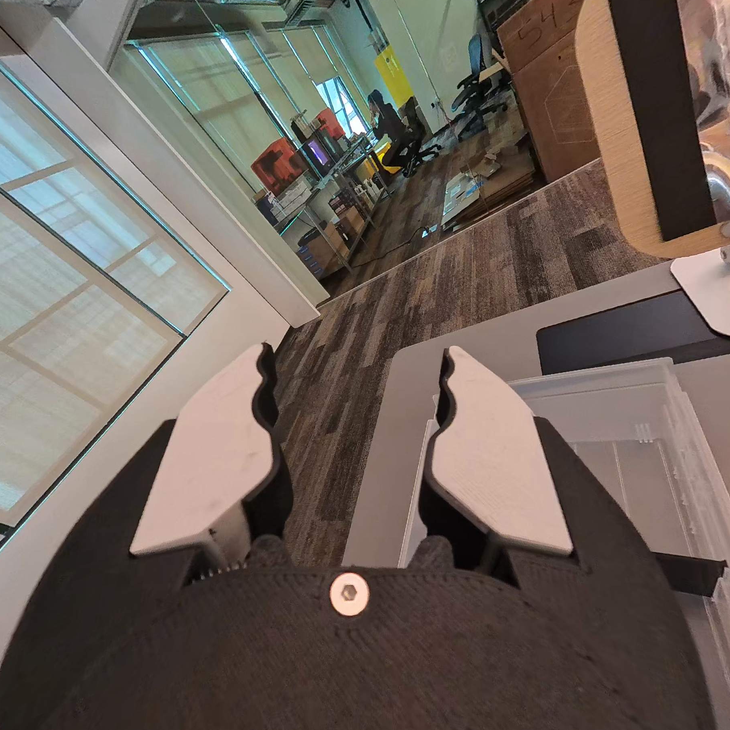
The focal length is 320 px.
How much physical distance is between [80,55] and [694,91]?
137.57 inches

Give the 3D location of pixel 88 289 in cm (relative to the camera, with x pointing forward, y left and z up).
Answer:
(225.5, 195.4, 53.2)

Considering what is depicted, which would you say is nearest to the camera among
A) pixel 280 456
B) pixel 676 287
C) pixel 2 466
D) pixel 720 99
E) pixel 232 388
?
pixel 280 456

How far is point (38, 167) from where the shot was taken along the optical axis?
2223 millimetres

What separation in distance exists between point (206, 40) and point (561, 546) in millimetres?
5790

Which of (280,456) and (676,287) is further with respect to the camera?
(676,287)

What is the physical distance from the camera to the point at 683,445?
253mm

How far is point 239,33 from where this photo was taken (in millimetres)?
4366

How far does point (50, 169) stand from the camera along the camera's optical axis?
2.277m

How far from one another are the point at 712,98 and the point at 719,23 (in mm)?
43

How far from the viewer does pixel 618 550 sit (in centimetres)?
6.0

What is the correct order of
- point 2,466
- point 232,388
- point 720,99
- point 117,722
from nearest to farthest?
1. point 117,722
2. point 232,388
3. point 720,99
4. point 2,466

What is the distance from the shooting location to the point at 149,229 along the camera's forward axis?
2713 millimetres

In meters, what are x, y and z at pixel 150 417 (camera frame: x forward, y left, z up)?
(2.274, 1.527, -0.376)

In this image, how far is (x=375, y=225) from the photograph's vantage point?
453.3 centimetres

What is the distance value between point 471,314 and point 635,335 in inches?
59.01

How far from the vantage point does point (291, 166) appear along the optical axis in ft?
11.642

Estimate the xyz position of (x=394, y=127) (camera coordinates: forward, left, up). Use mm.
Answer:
(5027, -439, 3640)

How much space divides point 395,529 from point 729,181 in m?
0.460

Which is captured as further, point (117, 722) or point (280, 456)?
point (280, 456)

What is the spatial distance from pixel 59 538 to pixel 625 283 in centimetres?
265.9

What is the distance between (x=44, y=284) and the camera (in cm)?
207.2

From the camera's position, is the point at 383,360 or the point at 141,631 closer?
the point at 141,631
